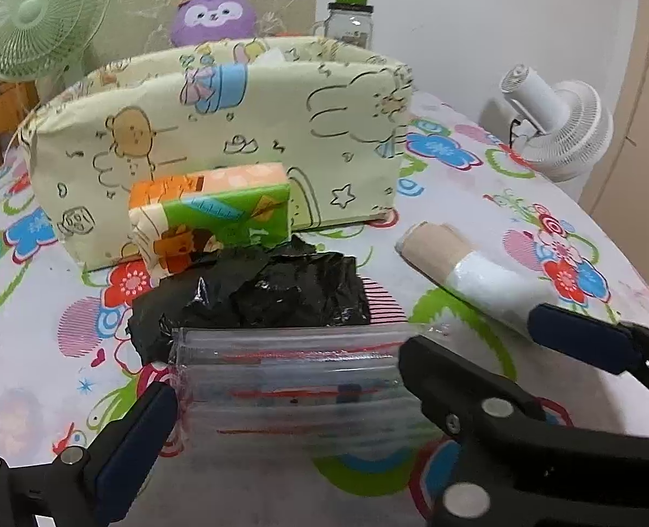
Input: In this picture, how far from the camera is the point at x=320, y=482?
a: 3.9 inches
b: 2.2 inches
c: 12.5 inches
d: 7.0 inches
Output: a: 3.9 inches
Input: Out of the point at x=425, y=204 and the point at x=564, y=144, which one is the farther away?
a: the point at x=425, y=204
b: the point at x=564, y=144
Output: b: the point at x=564, y=144
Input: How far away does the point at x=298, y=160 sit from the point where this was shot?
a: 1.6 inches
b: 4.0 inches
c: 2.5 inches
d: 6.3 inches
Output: d: 6.3 inches
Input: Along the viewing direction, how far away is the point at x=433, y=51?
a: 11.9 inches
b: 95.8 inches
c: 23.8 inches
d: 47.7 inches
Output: c: 23.8 inches
